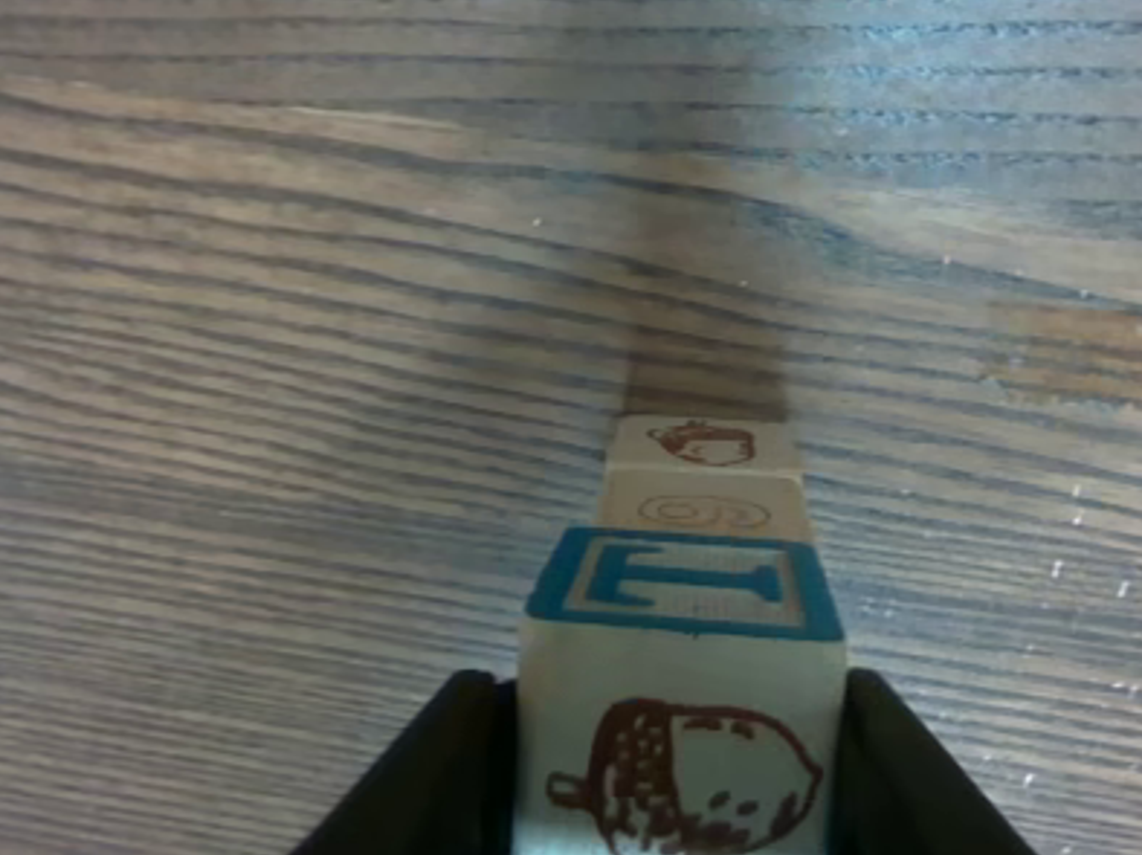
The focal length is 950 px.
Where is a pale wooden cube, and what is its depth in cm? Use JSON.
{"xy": [679, 685], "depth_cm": 8.5}
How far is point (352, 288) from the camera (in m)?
0.172
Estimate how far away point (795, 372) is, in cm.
17.0
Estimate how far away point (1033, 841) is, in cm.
18.9
